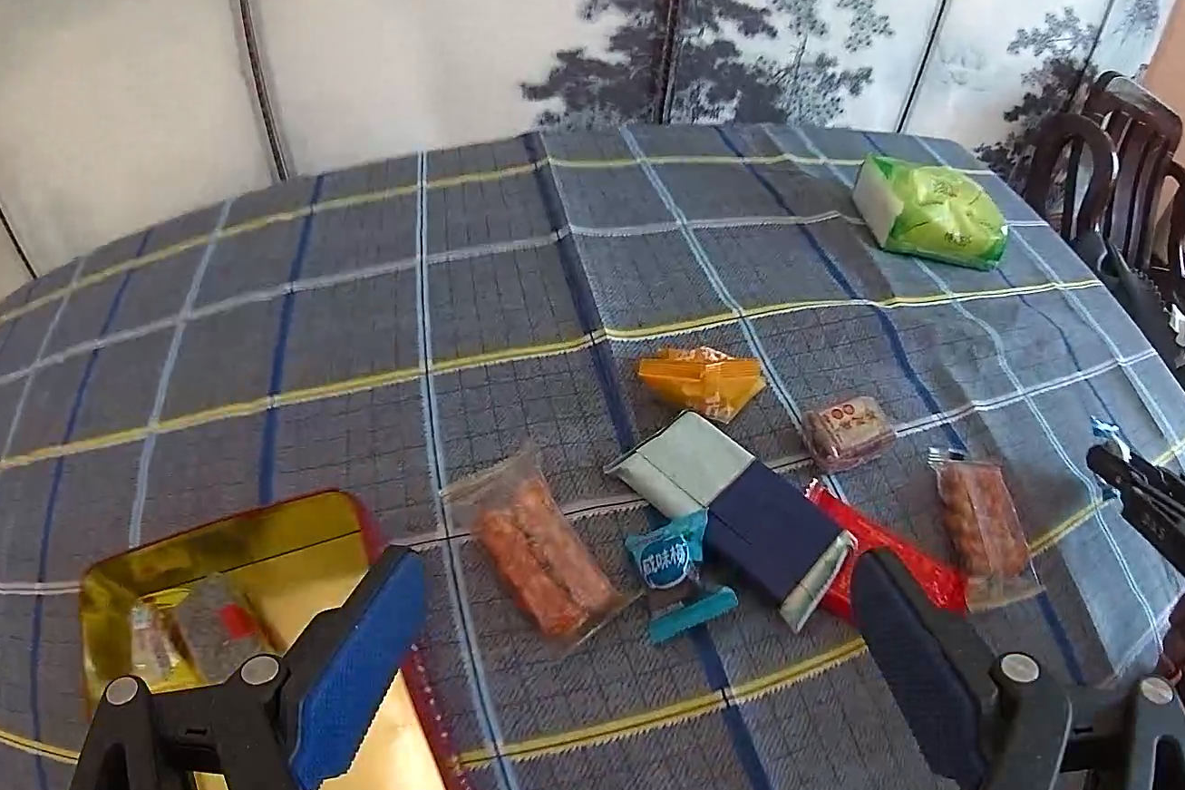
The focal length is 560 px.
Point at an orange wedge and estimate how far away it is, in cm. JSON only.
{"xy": [700, 381], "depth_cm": 28.8}
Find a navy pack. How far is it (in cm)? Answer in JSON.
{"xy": [761, 533], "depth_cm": 24.6}
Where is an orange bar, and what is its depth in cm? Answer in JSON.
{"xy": [535, 560], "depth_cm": 23.5}
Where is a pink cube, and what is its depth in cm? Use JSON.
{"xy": [847, 430], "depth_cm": 28.6}
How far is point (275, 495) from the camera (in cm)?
25.0
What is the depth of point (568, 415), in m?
0.302
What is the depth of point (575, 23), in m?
0.522
